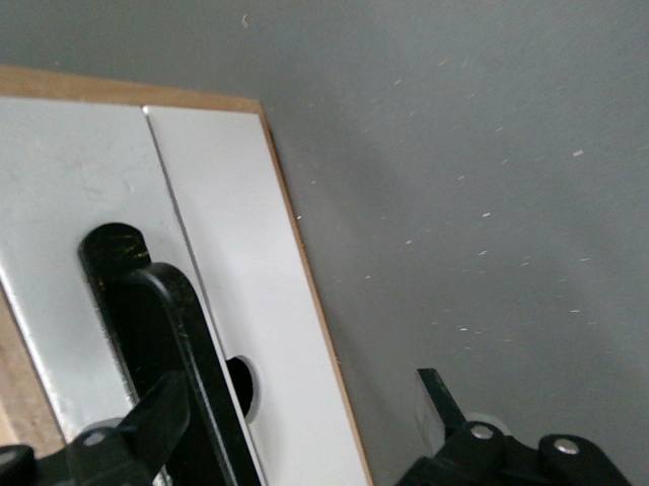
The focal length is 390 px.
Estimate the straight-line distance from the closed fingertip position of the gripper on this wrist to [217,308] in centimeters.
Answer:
7.3

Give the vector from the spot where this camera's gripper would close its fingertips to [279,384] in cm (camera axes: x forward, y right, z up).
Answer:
(8.2, -2.0, -2.4)

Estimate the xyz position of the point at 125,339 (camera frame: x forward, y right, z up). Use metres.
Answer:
(0.161, -0.083, -0.038)

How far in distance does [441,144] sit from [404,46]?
0.065m

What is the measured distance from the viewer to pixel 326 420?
0.291 m

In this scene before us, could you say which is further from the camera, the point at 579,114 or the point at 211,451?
the point at 579,114

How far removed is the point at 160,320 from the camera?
157mm

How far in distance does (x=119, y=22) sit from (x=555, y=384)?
43.9cm

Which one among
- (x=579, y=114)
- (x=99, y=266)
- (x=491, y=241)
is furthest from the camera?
(x=491, y=241)

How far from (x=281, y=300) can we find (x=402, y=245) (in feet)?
0.302

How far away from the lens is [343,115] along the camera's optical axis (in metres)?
0.271

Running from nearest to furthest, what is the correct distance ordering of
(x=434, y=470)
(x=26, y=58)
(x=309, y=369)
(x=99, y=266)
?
(x=434, y=470), (x=99, y=266), (x=309, y=369), (x=26, y=58)

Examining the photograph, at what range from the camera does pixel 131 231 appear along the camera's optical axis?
0.173 m

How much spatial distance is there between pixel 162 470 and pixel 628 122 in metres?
0.286

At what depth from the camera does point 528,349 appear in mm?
259

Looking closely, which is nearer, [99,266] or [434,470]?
[434,470]

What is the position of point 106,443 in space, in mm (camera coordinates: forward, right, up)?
(103, -58, -52)

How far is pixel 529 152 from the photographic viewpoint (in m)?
0.231

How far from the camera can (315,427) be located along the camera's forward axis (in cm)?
27.6

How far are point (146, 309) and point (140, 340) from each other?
15 mm

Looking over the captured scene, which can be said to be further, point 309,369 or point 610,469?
point 309,369

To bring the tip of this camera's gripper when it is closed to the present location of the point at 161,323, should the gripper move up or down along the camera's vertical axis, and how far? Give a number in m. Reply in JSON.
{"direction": "up", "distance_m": 0.032}

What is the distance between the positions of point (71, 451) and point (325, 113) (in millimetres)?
238

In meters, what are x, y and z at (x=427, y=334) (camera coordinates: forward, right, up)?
(0.286, 0.073, -0.064)

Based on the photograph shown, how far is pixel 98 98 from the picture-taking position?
17.6cm

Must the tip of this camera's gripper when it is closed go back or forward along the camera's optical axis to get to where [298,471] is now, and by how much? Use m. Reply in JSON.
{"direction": "forward", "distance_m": 0.085}

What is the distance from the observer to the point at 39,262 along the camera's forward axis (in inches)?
5.49
